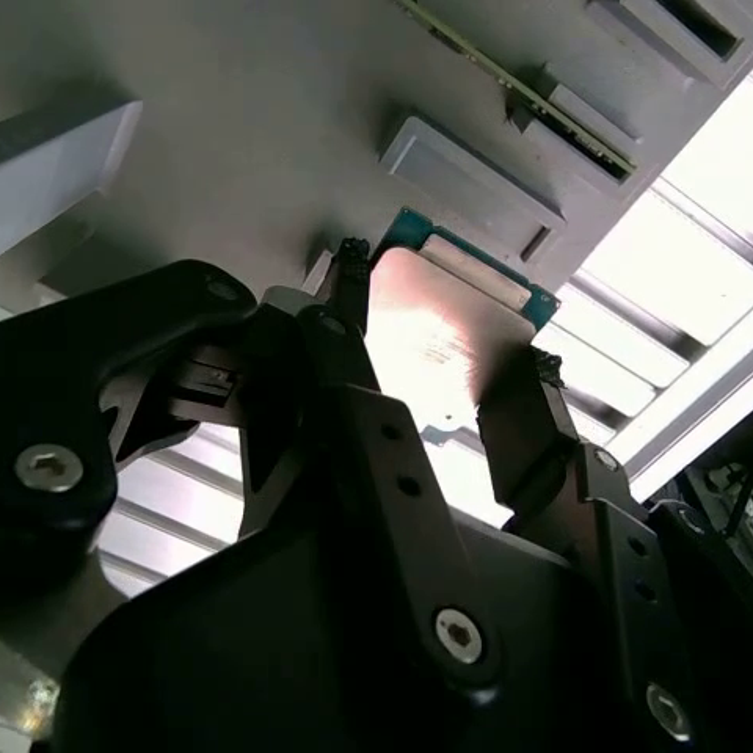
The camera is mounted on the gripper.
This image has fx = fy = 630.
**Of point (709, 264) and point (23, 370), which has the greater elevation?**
Point (23, 370)

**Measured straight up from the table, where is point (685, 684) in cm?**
15.7 cm

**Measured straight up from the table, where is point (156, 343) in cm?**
11.8 cm

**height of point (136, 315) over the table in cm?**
11.5 cm

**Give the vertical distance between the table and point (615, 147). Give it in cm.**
2.8 cm

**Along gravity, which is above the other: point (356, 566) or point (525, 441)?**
Point (356, 566)

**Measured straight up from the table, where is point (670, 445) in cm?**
0.0 cm

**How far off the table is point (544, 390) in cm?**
8.4 cm

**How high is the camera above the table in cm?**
19.5 cm

